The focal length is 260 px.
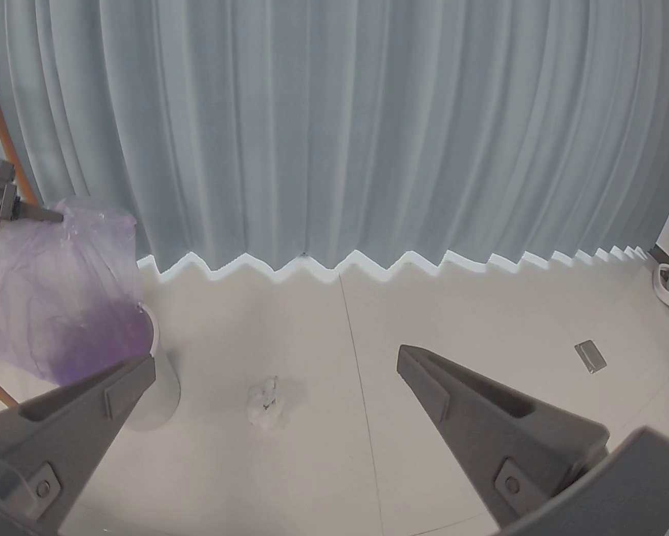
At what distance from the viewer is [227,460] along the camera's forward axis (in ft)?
1.501

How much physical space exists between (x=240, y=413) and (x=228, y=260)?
505mm

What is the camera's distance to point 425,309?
822 millimetres

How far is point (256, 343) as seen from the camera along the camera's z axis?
67.6 centimetres

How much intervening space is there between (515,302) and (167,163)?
123.2 centimetres

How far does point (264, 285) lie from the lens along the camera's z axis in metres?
0.829

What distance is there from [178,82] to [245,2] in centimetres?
25.6

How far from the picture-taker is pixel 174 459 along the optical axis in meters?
0.428

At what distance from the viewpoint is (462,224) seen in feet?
2.899

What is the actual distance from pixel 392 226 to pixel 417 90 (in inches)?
15.63

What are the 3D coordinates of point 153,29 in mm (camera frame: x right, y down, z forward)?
(-438, -606, 400)

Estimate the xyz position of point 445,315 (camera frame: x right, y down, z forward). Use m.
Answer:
(0.341, 0.148, 0.812)

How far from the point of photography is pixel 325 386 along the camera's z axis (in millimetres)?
620

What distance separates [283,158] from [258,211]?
0.640 feet

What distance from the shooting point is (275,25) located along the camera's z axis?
41.5 centimetres

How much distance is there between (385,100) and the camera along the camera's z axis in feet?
1.998

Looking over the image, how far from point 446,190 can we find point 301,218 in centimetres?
46.7

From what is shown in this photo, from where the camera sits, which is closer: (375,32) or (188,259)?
(375,32)

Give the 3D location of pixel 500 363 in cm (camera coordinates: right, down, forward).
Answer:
(47.3, 27.2, 69.8)

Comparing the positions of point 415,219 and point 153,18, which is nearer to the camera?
point 153,18

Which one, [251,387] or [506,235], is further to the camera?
[506,235]
